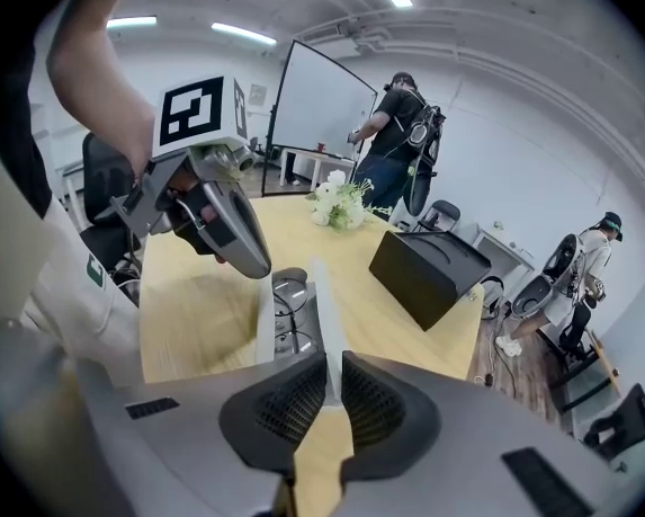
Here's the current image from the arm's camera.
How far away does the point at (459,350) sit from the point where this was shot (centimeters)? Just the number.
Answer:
18.9
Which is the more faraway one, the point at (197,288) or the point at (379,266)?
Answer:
point at (379,266)
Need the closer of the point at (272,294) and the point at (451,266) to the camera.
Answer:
point at (272,294)
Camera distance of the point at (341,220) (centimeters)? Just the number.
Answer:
40.9
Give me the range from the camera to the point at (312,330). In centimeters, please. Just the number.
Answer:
16.4
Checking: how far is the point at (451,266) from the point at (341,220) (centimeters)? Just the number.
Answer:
26.0
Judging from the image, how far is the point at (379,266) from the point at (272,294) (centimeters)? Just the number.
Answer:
17.9
